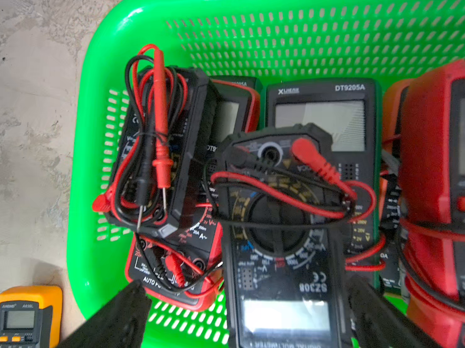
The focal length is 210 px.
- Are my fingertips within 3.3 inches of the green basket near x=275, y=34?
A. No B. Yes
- A
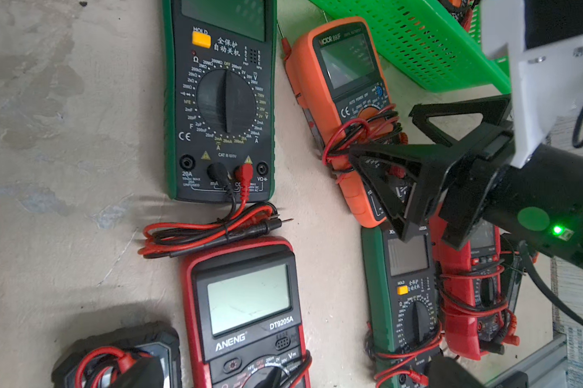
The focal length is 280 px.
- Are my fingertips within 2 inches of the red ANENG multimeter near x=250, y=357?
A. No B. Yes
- A
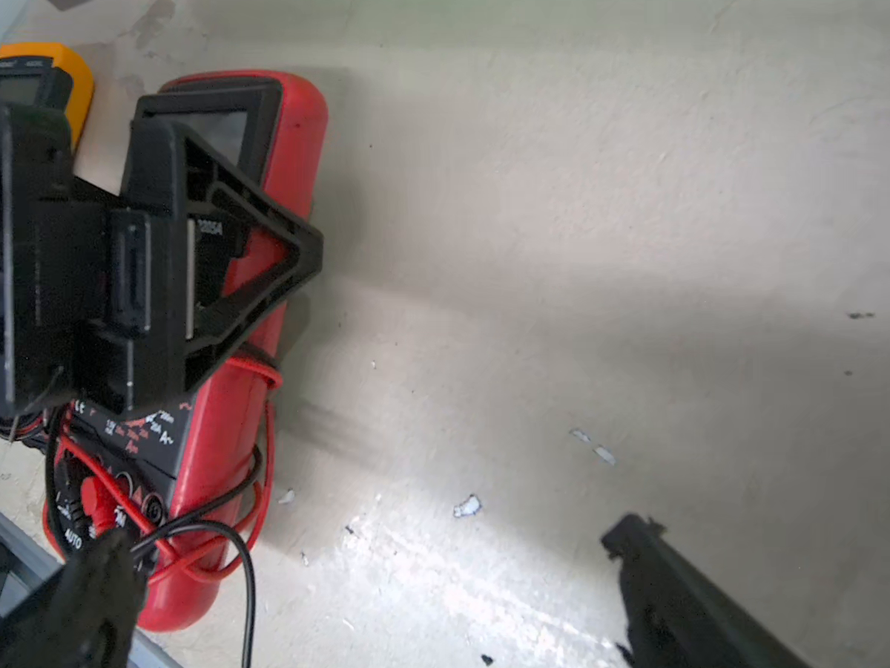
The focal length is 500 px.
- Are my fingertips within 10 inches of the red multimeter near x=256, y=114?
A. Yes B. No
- A
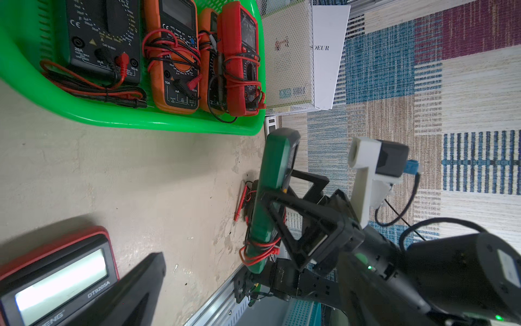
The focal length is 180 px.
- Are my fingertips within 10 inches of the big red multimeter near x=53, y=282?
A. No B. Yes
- B
